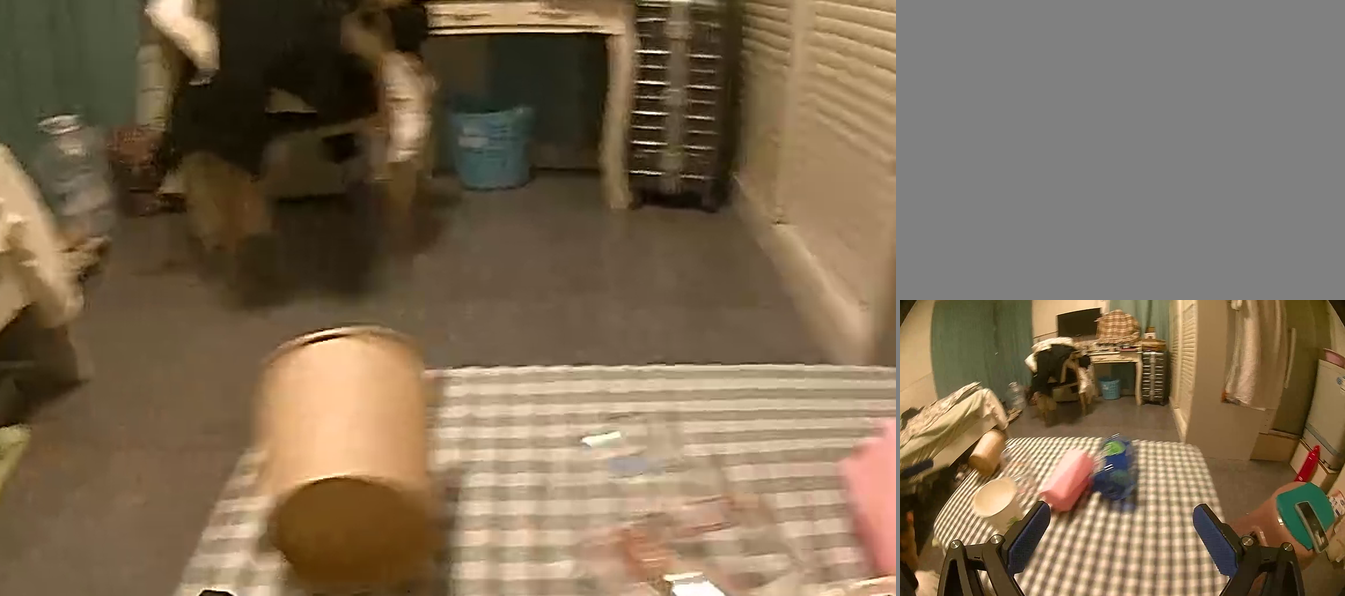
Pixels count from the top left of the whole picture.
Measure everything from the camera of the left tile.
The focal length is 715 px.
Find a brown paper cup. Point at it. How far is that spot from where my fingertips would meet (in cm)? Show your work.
Where the fingertips would meet: pixel (544, 583), depth ≈ 13.1 cm
Brown paper cup: pixel (348, 486), depth ≈ 25.2 cm
Ahead = object depth - fingertip depth = 25.2 - 13.1 = 12.1 cm
Right of the fingertips ≈ -7.2 cm
Down from the fingertips ≈ -0.3 cm
Total distance = √(ahead² + right² + down²) = √(12.1² + (-7.2)² + (-0.3)²) = 14.1 cm
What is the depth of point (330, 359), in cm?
29.3
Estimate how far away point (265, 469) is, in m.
0.27
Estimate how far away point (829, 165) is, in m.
1.50
